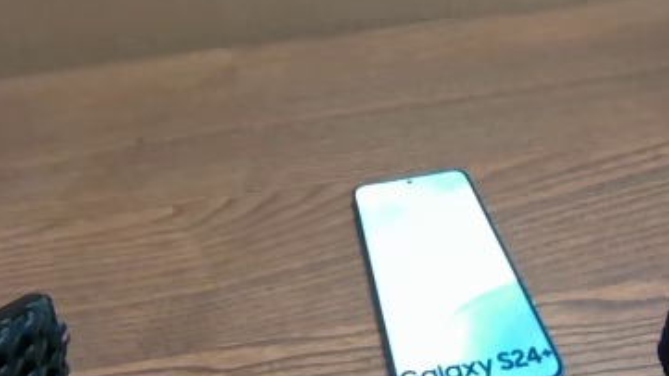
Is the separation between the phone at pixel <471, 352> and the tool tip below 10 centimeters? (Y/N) N
